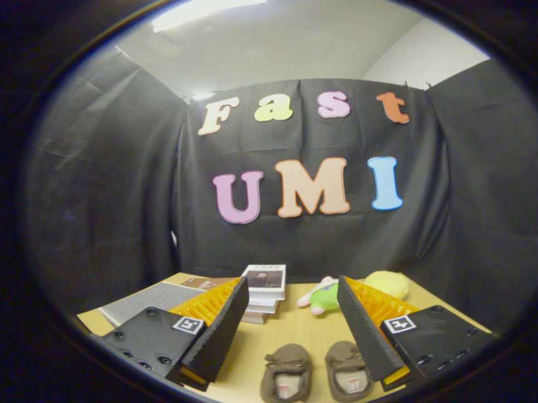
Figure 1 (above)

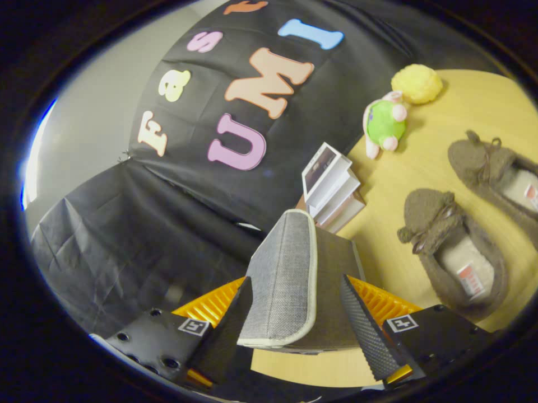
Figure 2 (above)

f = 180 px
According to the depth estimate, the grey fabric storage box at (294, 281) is 188 millimeters from the camera.
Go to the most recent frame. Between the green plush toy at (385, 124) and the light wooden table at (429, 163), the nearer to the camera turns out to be the light wooden table.
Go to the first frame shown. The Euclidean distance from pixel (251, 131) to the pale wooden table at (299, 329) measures 1137 millimeters.
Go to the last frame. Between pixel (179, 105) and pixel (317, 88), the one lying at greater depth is pixel (179, 105).
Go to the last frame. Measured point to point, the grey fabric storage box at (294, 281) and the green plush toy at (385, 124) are 433 millimeters apart.
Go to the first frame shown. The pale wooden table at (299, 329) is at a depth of 397 millimeters.
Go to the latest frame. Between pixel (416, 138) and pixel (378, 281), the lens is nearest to pixel (378, 281).
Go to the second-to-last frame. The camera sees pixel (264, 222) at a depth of 998 millimeters.
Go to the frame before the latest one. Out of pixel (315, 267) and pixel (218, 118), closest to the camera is pixel (315, 267).
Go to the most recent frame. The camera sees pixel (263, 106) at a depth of 779 millimeters.
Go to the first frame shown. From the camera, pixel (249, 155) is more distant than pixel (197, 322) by 976 millimeters.
